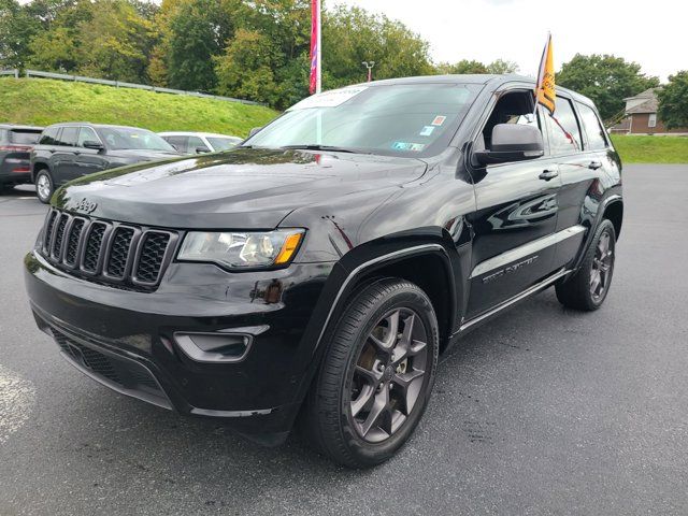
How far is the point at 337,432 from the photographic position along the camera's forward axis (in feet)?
6.70

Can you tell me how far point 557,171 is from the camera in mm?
3506

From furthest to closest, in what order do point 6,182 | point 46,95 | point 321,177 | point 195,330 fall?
point 46,95 > point 6,182 > point 321,177 > point 195,330

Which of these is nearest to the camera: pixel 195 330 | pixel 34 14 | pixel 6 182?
pixel 195 330

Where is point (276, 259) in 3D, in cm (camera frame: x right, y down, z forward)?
(-23, 1, 179)

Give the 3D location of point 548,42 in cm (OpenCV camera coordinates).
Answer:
(146, -154, 371)

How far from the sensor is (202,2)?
52625 mm

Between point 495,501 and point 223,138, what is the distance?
495 inches

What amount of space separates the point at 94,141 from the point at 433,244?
9946 millimetres

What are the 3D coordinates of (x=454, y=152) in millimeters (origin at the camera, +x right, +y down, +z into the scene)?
(565, -543, 2662)

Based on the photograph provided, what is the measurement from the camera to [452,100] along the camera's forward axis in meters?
3.02

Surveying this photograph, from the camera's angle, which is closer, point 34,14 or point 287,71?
point 287,71

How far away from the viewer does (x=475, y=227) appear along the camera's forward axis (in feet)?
8.67

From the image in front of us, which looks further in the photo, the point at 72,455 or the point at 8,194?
the point at 8,194

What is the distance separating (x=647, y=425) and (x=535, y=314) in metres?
1.84

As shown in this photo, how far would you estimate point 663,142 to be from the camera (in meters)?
45.8

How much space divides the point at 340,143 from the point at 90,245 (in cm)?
148

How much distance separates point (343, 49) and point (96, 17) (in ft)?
91.5

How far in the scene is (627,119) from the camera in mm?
75625

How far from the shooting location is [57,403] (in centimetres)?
279

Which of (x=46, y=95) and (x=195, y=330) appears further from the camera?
(x=46, y=95)

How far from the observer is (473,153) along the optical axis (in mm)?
2717

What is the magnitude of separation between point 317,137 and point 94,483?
2.16 meters
